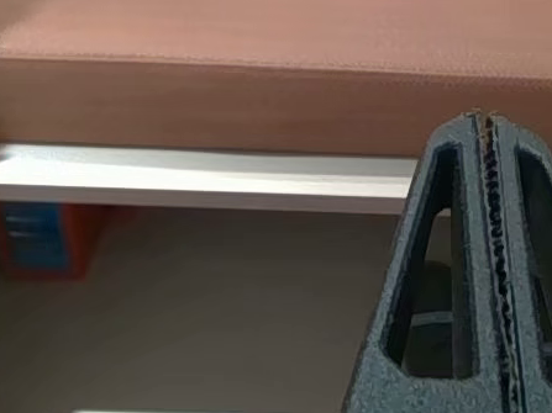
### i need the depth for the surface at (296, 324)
1.035 metres

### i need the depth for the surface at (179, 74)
0.679 metres

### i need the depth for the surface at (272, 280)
1.104 metres

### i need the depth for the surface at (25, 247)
1.100 metres

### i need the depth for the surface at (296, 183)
0.681 metres

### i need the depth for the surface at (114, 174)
0.705 metres

